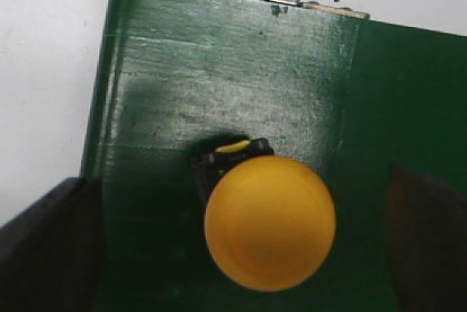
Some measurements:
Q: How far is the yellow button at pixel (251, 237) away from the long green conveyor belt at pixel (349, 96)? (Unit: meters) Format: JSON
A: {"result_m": 0.092}
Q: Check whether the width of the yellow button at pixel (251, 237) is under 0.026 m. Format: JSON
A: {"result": false}
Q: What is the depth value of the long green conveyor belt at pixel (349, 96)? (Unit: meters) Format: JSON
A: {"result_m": 0.240}
